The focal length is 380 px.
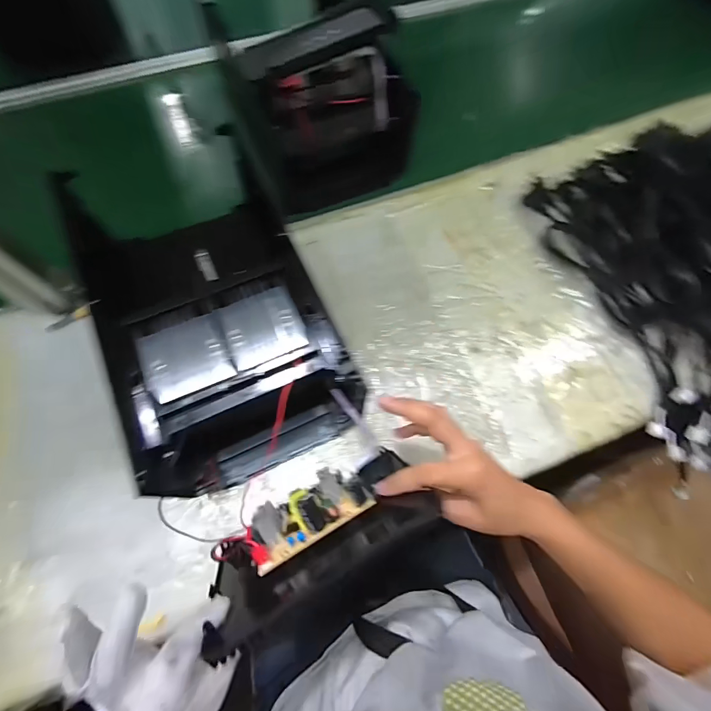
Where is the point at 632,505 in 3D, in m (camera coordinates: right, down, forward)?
(0.491, 0.266, 0.668)

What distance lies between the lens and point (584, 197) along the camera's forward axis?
537 millimetres

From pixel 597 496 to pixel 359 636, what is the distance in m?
0.507

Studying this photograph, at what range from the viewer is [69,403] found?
0.435 meters

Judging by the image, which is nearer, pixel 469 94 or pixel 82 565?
pixel 82 565

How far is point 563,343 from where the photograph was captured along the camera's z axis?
471 millimetres

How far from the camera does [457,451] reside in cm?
31.4

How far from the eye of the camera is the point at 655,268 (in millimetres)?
469

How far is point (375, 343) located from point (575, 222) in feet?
1.087

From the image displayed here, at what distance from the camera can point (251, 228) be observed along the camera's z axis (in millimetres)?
481

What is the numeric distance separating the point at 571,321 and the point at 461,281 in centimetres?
14.9

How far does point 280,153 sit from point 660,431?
607mm

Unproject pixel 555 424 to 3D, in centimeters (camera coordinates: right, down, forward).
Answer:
(23.4, 8.0, 44.1)

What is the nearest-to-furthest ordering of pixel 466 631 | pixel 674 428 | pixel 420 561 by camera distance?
pixel 466 631, pixel 674 428, pixel 420 561

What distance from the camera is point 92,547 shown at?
1.277 feet

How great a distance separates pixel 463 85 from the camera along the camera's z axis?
3.655 feet

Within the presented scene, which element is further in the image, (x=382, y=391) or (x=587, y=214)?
(x=587, y=214)

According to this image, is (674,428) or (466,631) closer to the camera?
(466,631)

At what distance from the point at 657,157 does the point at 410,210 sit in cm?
30.5

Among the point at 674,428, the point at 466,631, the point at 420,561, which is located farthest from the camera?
the point at 420,561

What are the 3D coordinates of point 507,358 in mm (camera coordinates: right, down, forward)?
(188, 4, 465)

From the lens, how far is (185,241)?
51.0 centimetres

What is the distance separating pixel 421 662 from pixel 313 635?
22.1 centimetres
